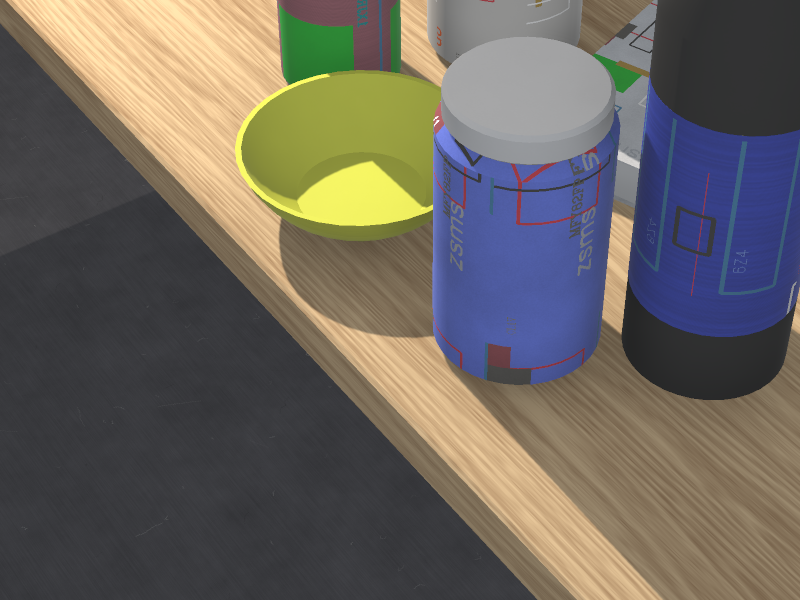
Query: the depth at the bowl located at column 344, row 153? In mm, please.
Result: ~915mm
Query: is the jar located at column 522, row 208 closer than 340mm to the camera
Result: no
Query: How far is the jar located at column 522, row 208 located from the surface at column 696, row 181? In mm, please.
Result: ~71mm
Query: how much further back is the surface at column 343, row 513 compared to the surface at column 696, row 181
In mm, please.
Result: ~954mm
